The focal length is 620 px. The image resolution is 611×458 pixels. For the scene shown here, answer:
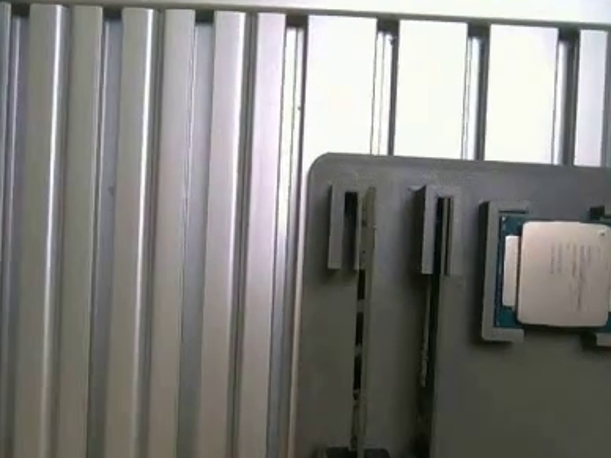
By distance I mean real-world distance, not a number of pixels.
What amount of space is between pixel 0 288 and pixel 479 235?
20.8 cm

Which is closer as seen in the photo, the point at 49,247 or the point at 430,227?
the point at 430,227

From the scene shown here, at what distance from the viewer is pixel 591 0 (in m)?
0.281

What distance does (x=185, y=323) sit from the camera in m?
0.268

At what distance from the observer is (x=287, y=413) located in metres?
0.263

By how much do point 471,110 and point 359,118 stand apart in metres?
0.050

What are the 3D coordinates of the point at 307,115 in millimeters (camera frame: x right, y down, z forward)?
(1, -48, 275)

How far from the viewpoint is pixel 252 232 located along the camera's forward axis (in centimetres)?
27.0

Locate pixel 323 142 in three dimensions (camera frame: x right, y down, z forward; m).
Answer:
(0.008, -0.037, 0.274)

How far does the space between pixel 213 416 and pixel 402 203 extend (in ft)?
0.401

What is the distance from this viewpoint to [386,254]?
263 mm

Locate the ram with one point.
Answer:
(359, 364)

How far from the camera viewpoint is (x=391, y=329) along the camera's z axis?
26.0cm

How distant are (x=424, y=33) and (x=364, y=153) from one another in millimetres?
60

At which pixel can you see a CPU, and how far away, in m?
(564, 274), 0.249 m

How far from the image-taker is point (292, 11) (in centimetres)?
28.0

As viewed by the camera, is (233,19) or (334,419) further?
(233,19)

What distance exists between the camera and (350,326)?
261 millimetres

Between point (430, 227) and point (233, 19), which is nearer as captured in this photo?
point (430, 227)

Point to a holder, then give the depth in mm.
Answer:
[555,428], 256 mm
